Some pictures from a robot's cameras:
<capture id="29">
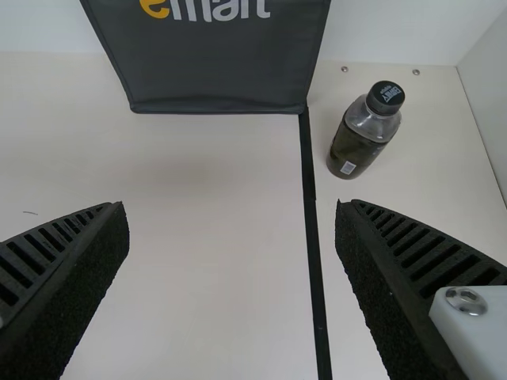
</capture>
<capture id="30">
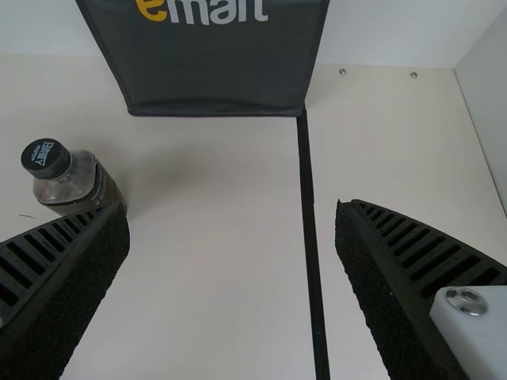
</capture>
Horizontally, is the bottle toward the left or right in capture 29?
Right
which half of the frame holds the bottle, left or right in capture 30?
Left
